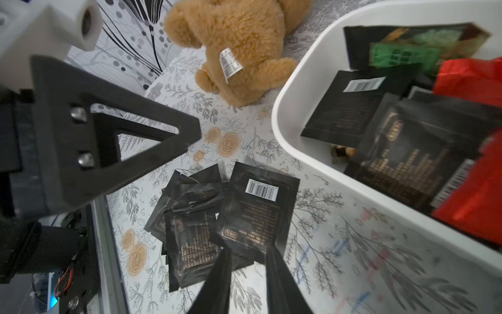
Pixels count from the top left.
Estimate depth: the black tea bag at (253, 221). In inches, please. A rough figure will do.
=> 7 inches
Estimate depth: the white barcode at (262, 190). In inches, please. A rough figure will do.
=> 8 inches
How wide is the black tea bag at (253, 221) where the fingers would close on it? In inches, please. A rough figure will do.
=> 3 inches
